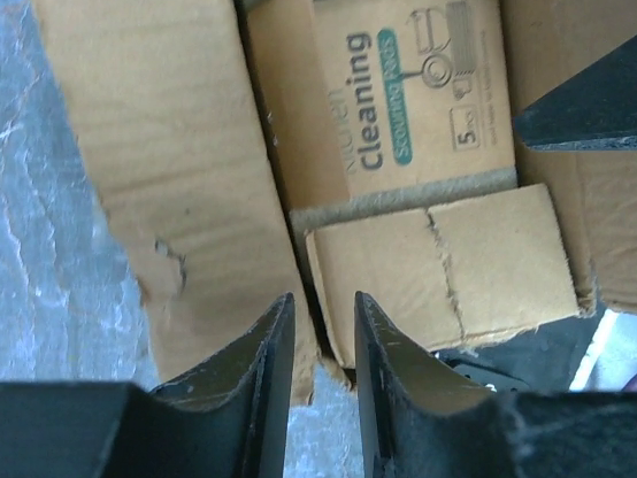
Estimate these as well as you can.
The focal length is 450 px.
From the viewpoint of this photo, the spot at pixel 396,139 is 7.1 in away.
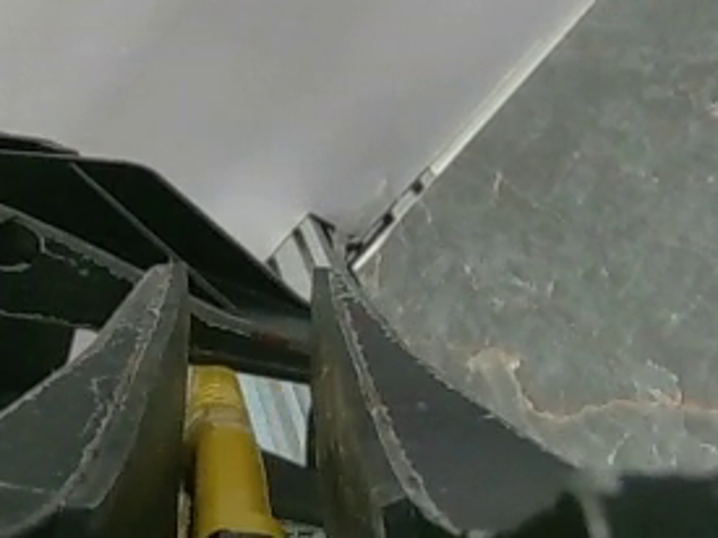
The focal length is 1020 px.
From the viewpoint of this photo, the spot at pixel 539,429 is 20.6 in away.
